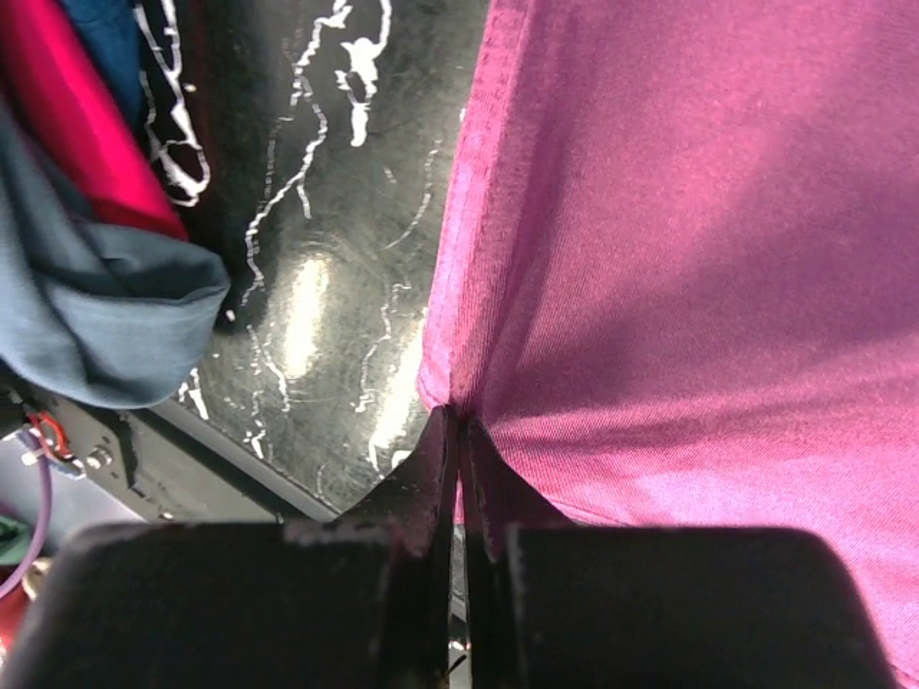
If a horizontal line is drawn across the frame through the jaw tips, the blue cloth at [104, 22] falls above it.
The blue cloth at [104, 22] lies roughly 145 mm from the fingertips.
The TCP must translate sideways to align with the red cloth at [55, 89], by 111 mm to the left.
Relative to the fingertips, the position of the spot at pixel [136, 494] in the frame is lower.
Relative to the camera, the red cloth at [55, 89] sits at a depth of 153 mm.
